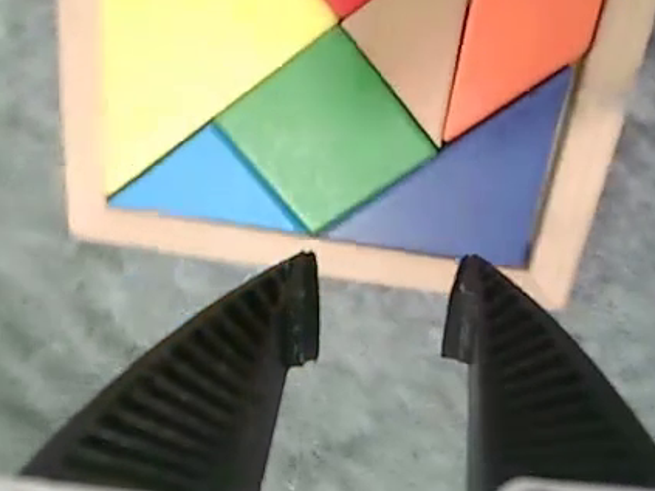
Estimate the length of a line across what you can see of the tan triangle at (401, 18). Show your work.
True size ~ 2.3 cm
Opposite edges: (357, 10), (461, 30)
Size in pixels = sqrt((461 - 357)**2 + (30 - 10)**2) = 106 px
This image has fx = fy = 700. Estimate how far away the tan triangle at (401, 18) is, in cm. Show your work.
Distance from the camera = focal length * true size / size in pixels = 700 * 2.3 / 106 = 15.2 cm
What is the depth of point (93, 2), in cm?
15.6
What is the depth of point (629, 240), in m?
0.17
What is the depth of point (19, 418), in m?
0.21
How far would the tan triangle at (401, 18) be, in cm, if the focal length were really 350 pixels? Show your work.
Distance from the camera = focal length * true size / size in pixels = 350 * 2.3 / 106 = 7.6 cm
